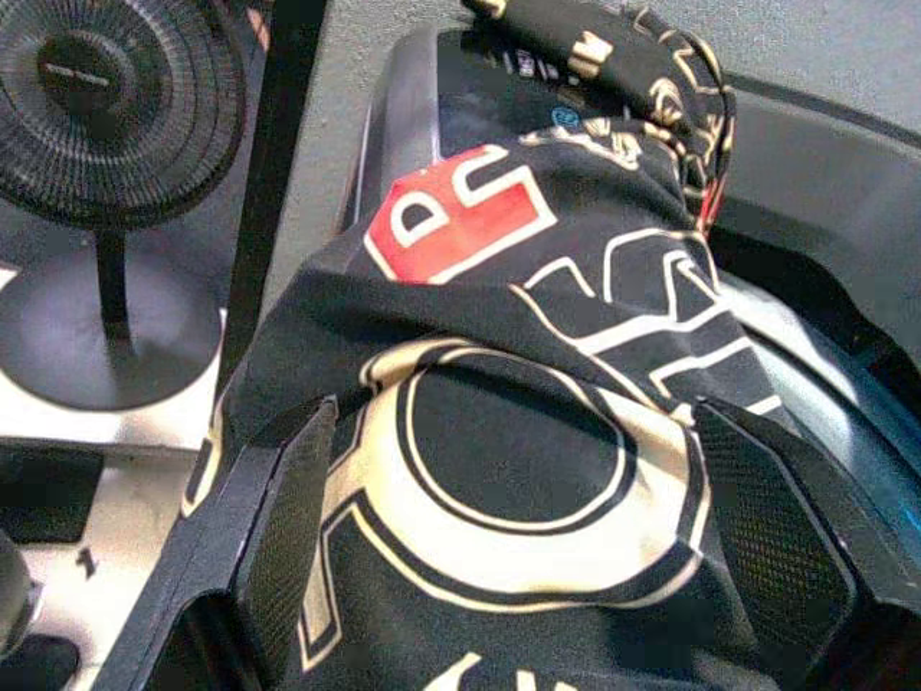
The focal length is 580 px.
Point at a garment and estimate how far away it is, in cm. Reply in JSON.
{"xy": [515, 331], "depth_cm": 13.8}
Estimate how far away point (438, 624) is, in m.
0.107
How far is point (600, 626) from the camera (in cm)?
10.6
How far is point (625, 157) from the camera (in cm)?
20.5
